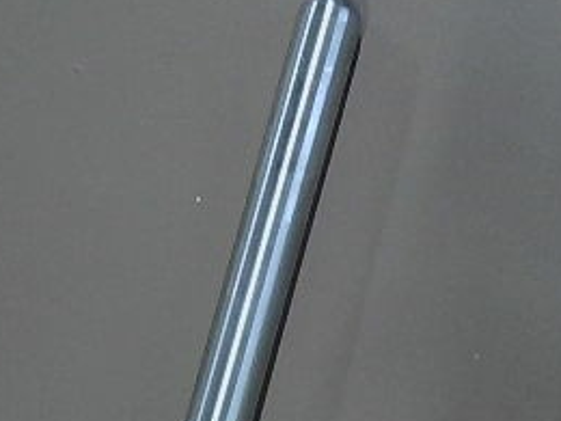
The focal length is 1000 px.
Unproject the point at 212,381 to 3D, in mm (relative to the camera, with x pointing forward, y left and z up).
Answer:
(377, 25, -64)

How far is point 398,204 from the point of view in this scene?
1.256ft

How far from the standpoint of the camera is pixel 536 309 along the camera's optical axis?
36.0cm

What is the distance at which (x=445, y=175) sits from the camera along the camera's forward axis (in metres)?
0.378

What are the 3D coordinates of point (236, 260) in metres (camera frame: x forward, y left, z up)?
(0.381, 0.017, -0.019)

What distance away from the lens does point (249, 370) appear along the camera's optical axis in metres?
0.377

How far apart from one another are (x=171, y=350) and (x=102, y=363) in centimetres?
3.1

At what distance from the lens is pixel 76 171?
1.417ft

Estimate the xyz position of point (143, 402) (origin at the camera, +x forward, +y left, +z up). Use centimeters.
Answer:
(40.9, 5.5, -7.8)

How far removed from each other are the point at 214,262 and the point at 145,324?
3.9 centimetres

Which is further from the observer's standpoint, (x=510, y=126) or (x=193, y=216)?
(x=193, y=216)

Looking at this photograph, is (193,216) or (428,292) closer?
(428,292)

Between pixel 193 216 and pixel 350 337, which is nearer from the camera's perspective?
pixel 350 337

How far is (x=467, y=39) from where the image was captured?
0.381 metres

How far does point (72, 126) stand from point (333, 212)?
12.1 centimetres

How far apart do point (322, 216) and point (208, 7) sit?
0.100m

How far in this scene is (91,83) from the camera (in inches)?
17.10

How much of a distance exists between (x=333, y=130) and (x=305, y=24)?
42 millimetres

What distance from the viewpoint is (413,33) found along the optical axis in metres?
0.389

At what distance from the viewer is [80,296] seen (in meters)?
0.424

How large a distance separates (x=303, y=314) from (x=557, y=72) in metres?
0.134
